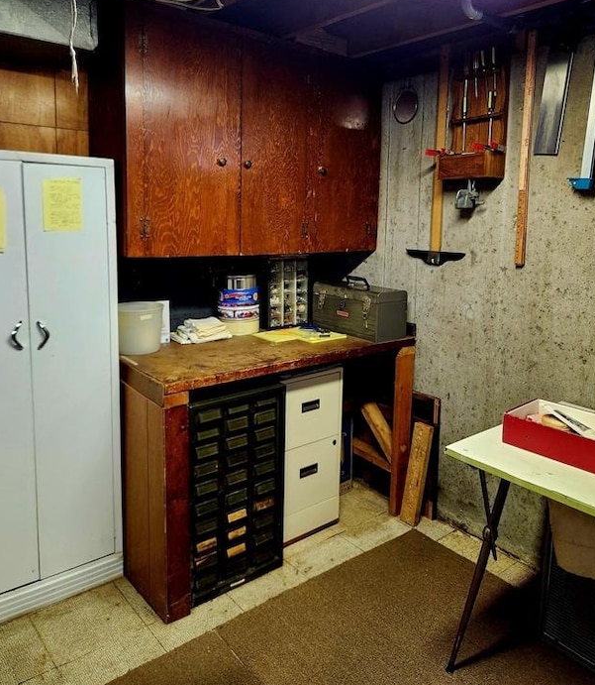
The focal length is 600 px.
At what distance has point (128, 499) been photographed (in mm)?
2546

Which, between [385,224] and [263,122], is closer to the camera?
[263,122]

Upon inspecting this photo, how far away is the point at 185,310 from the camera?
3.07m

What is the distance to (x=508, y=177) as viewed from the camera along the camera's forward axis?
2.65m

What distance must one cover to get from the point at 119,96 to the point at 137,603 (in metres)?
2.03

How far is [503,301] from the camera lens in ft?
8.98

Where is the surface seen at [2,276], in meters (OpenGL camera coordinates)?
(-1.04, 0.23, -2.10)

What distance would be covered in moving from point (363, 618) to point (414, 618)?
0.20m

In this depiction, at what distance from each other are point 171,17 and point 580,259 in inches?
75.7

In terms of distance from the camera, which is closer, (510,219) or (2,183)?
(2,183)

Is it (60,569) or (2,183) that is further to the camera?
(60,569)

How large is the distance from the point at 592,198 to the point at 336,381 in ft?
4.44

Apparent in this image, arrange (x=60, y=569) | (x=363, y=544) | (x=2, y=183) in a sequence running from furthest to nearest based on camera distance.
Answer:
(x=363, y=544) → (x=60, y=569) → (x=2, y=183)

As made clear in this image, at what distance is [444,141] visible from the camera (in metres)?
2.85

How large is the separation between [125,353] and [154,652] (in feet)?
3.84

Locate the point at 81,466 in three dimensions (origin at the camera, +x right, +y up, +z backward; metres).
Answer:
(-0.87, -0.50, -2.41)

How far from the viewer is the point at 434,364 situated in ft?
10.1

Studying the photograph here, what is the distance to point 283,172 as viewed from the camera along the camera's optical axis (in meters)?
2.85

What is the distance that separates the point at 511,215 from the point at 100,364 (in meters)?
1.88

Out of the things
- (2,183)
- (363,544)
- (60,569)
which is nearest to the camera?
(2,183)

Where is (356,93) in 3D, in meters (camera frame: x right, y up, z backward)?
(0.31, 1.28, -3.06)

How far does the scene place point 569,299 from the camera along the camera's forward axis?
250 centimetres

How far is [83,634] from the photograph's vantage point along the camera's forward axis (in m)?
2.25
